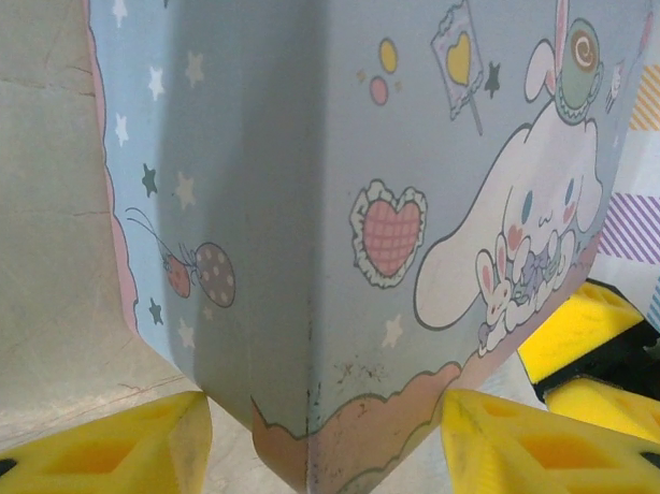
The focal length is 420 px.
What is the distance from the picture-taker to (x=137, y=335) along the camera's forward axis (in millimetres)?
115

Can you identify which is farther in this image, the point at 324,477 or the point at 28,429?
the point at 28,429

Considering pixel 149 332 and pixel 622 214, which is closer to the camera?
pixel 149 332

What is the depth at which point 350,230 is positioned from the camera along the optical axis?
0.054 metres

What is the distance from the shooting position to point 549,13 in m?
0.082

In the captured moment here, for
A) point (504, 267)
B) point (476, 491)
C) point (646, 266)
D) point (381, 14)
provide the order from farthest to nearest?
point (646, 266), point (504, 267), point (476, 491), point (381, 14)

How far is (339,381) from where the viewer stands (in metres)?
0.060

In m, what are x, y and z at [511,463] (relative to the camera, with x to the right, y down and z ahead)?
(0.027, 0.032, 0.062)

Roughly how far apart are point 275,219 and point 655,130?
2.300 ft

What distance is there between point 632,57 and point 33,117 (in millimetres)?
167

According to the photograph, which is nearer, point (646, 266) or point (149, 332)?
point (149, 332)

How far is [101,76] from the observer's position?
8.2 centimetres

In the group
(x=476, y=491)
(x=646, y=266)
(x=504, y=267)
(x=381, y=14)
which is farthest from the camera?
(x=646, y=266)

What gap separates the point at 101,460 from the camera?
0.231 ft

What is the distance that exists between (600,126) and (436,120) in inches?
3.64

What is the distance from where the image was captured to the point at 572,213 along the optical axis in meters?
0.126

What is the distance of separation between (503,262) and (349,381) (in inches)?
1.98

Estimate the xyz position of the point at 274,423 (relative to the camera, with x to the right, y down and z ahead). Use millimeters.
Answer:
(-9, 28, 65)

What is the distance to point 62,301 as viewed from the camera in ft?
0.325

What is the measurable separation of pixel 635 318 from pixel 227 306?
0.630ft

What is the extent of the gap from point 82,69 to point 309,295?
7.9 centimetres

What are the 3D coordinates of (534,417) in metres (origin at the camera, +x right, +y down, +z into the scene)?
(0.037, 0.030, 0.075)

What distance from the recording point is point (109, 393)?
0.113 metres
